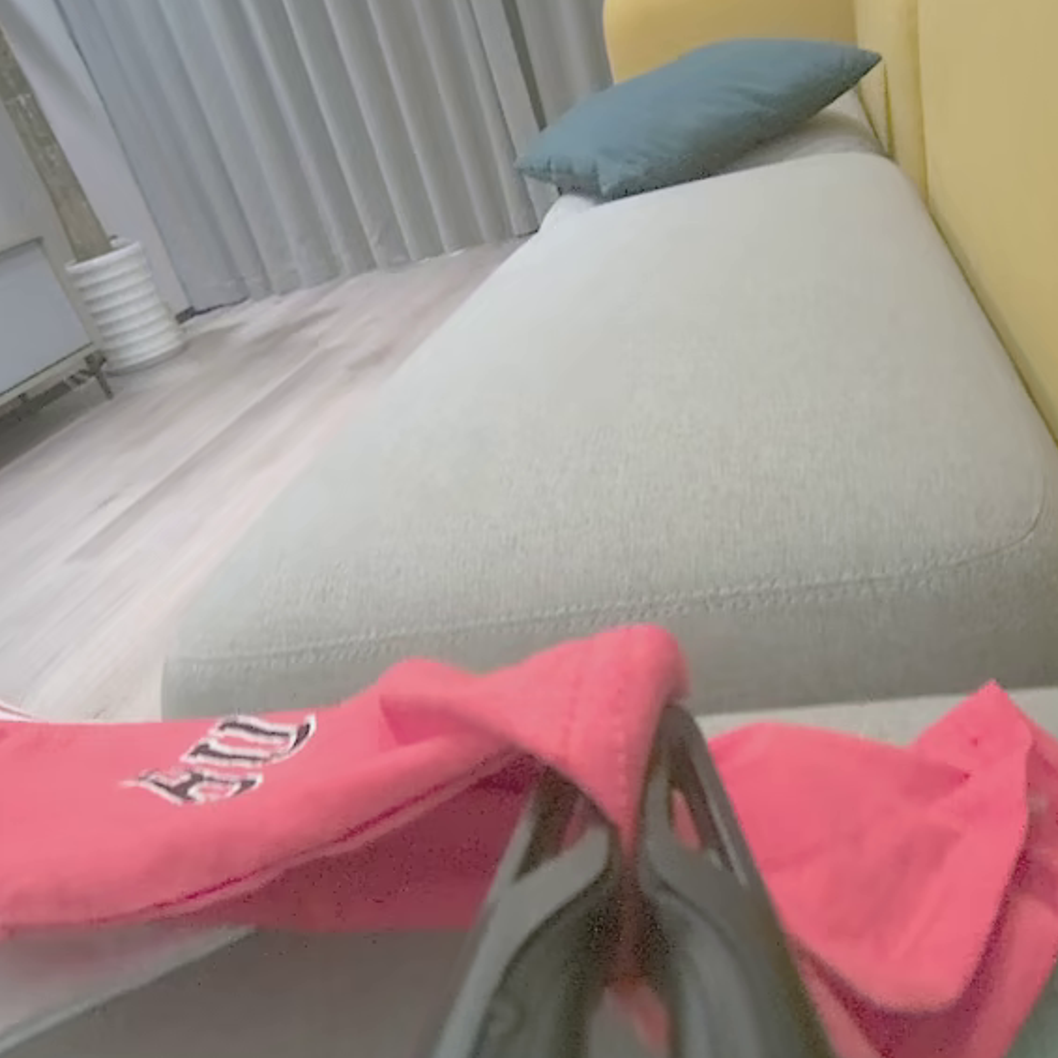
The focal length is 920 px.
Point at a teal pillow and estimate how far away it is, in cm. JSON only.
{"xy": [663, 126], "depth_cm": 135.9}
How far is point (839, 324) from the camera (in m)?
0.670
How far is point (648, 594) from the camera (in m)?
0.474
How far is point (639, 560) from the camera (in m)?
0.483
